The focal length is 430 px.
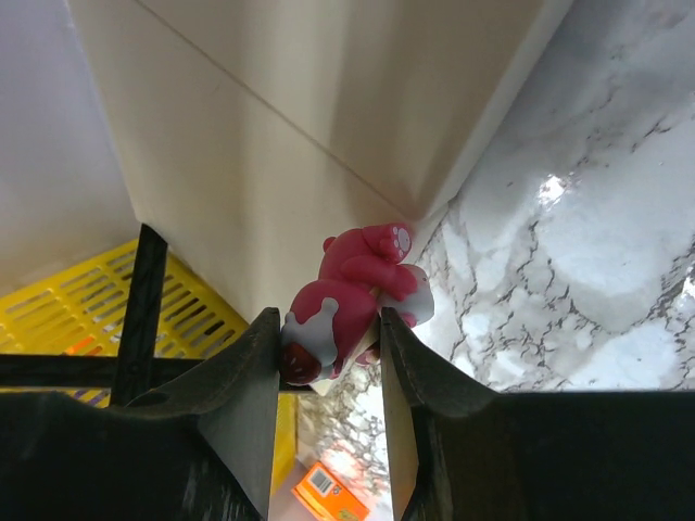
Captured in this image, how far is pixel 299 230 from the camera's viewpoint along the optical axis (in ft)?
0.724

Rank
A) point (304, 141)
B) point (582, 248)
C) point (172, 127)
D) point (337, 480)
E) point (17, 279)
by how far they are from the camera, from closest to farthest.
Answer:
point (582, 248) < point (304, 141) < point (172, 127) < point (17, 279) < point (337, 480)

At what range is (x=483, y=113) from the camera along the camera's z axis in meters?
0.117

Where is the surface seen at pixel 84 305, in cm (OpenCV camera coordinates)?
(-26.9, 4.3, 42.7)

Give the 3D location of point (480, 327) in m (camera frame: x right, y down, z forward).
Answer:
(0.065, 0.032, 0.214)

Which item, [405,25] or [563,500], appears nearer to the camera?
[563,500]

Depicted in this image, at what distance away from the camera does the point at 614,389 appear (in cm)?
18.0

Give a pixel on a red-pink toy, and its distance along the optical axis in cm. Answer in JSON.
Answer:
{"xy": [349, 288], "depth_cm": 13.9}

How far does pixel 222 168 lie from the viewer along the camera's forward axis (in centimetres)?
23.7

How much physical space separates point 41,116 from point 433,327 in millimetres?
357

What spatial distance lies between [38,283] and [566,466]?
527 millimetres

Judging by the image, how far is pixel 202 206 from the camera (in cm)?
28.7

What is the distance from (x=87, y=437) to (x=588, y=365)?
19.2cm

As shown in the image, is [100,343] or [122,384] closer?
[122,384]

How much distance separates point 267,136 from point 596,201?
0.133m

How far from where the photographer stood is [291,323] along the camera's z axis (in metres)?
0.134

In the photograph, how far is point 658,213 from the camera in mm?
128

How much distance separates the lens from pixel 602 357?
17.4cm
